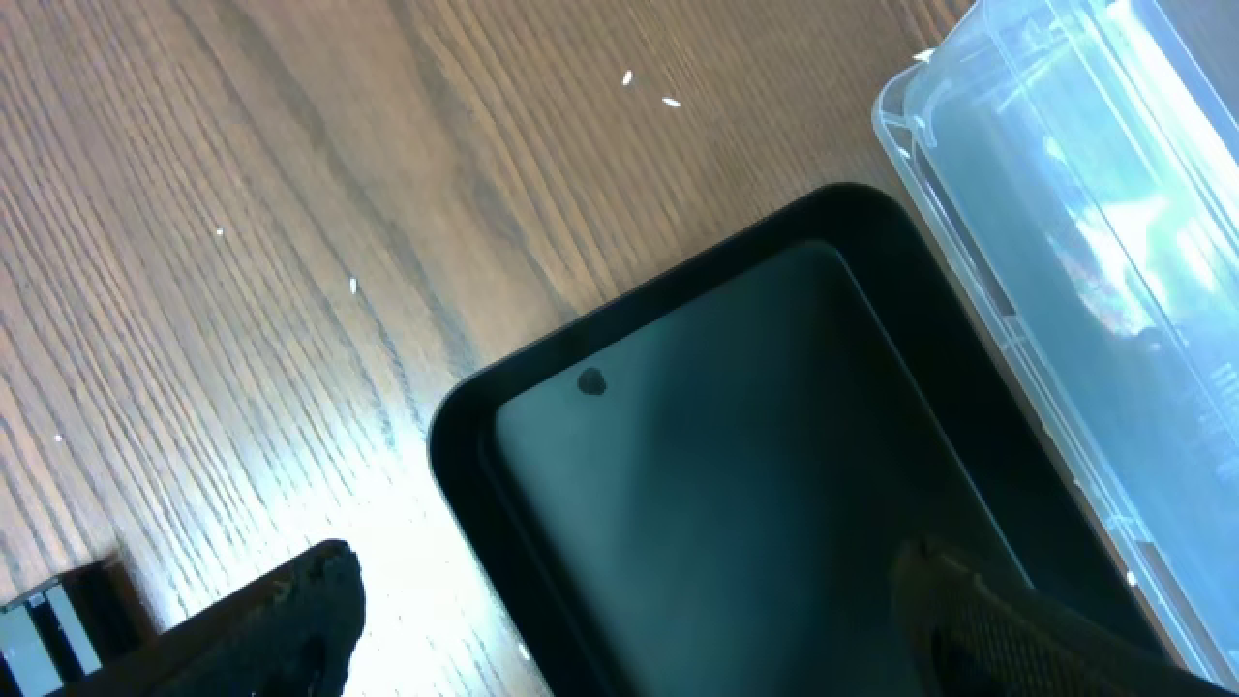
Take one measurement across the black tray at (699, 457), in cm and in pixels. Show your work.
Actual span: about 19.7 cm
Edge pixels: (539, 663), (1017, 406)
Span in the image = sqrt((1017 - 539)^2 + (663 - 406)^2) = 543 px
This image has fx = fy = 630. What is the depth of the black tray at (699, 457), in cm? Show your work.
Depth = focal length * actual span / span in the image = 630 * 19.7 / 543 = 22.9 cm
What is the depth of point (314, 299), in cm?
25.2
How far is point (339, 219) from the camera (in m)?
0.26
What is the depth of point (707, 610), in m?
0.25
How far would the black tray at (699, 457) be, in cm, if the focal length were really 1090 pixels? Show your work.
Depth = focal length * actual span / span in the image = 1090 * 19.7 / 543 = 39.5 cm
